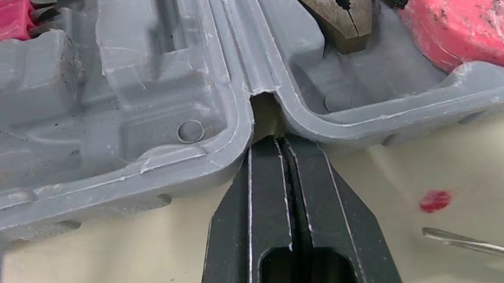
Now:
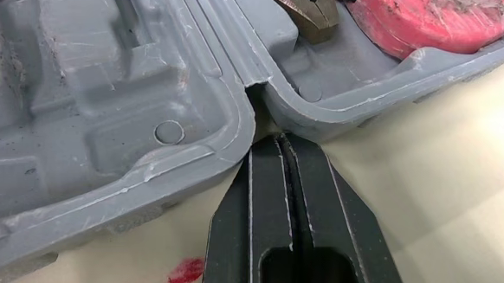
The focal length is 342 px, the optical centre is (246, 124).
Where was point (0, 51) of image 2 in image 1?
[62, 53]
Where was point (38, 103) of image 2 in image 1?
[88, 97]
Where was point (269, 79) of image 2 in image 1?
[277, 88]
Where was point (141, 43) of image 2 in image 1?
[176, 48]
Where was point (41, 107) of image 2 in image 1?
[89, 101]
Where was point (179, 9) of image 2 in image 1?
[209, 17]
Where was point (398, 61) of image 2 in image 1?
[446, 74]
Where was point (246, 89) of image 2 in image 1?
[252, 97]
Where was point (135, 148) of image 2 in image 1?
[155, 142]
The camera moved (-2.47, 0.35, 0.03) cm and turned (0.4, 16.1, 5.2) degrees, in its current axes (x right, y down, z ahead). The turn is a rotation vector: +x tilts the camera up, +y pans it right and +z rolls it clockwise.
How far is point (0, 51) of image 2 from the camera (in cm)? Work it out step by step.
In image 1: (62, 53)
Lens distortion: small
With the camera's turn undone = (62, 53) rotated by (-0.4, -16.1, -5.2) degrees = (-96, 65)
Shift in x = -96 - 0 = -96 px
Pixels from centre = -96 - 246 = -342 px
Depth = (focal length * move right - pixels from centre * move ahead) / shift = (342 * (-2.47) - (-342) * 0.03) / (-96) = (-844.74 - (-10.26)) / (-96) = -834.48 / (-96) = 8.7 cm
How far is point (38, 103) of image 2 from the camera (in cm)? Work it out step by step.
In image 1: (88, 97)
Lens distortion: small
With the camera's turn undone = (88, 97) rotated by (-0.4, -16.1, -5.2) degrees = (-52, 117)
Shift in x = -52 - 38 = -90 px
Pixels from centre = -52 - 246 = -298 px
Depth = (focal length * move right - pixels from centre * move ahead) / shift = (342 * (-2.47) - (-298) * 0.03) / (-90) = (-844.74 - (-8.94)) / (-90) = -835.8 / (-90) = 9.3 cm
